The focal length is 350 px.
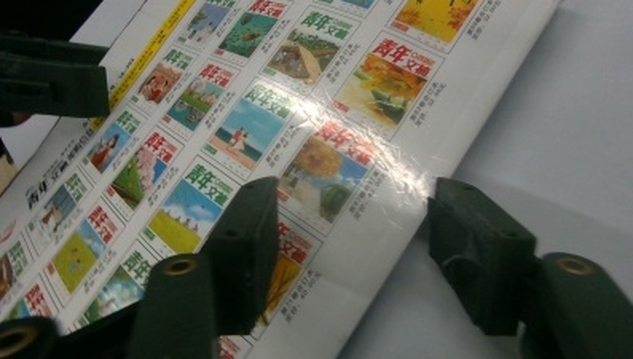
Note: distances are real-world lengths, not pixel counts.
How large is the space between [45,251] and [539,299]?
0.18 meters

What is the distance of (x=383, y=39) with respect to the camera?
0.11 metres

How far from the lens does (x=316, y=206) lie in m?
0.10

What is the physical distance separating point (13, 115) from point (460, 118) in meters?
0.21

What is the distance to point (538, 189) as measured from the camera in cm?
10.7

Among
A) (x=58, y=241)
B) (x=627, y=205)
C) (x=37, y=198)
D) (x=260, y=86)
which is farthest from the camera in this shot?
(x=37, y=198)

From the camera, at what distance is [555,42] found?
0.12 meters

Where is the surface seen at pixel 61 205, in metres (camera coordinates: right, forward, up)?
(-0.117, 0.161, -0.012)

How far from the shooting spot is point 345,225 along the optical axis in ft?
0.30

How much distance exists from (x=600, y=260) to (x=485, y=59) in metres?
0.06

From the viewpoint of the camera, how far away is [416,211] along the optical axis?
8.8 cm

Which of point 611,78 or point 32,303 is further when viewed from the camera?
point 32,303

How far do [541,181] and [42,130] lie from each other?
317 millimetres

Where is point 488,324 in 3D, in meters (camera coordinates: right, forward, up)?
(0.035, 0.069, -0.029)

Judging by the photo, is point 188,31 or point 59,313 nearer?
point 59,313

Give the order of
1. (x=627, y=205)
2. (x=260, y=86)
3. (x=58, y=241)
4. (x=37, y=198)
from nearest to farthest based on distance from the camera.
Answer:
(x=627, y=205) → (x=260, y=86) → (x=58, y=241) → (x=37, y=198)

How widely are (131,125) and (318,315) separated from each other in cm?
13.5

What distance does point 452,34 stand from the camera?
0.376ft

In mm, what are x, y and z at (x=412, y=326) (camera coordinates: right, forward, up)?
(30, 107, -46)

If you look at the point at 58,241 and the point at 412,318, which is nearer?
the point at 412,318

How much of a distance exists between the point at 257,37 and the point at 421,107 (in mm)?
77

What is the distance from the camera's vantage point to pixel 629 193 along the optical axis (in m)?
0.10

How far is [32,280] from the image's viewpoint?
5.90 inches
